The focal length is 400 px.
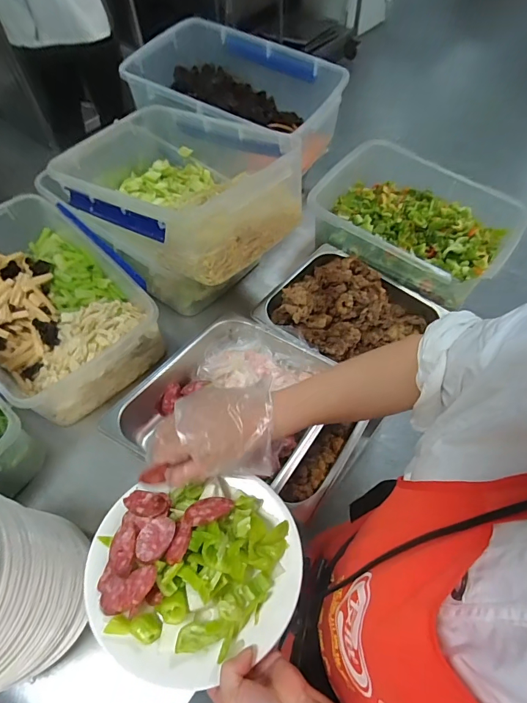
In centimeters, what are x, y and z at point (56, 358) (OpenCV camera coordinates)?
(-39.7, 2.5, 82.1)

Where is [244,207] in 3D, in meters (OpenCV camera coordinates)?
(-0.026, -0.228, 0.719)

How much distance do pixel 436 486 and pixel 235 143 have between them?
0.816 meters

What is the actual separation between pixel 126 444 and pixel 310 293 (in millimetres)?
465

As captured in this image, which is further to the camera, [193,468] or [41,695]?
[41,695]

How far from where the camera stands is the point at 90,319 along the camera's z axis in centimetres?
83.2

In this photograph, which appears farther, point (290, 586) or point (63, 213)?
point (63, 213)

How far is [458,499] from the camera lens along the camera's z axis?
0.888ft

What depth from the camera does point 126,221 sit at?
0.762m

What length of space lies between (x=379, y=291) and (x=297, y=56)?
0.592 m

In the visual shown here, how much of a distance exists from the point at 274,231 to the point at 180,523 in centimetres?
58.8

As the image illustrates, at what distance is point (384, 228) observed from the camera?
0.936 metres

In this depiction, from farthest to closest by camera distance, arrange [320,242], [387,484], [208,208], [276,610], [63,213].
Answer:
[320,242] → [63,213] → [208,208] → [387,484] → [276,610]

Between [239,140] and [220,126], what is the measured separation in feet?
0.193

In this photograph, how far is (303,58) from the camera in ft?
3.364

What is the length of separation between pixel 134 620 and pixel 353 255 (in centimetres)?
80.6

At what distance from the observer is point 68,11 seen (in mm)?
1643

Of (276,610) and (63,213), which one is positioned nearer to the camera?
(276,610)

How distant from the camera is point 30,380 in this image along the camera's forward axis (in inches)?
33.05

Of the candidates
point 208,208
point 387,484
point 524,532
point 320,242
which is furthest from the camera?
point 320,242

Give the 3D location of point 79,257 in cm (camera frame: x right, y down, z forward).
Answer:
(-38.8, -18.7, 93.7)

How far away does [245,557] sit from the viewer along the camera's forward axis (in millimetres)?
405

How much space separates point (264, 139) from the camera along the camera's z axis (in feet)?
2.771
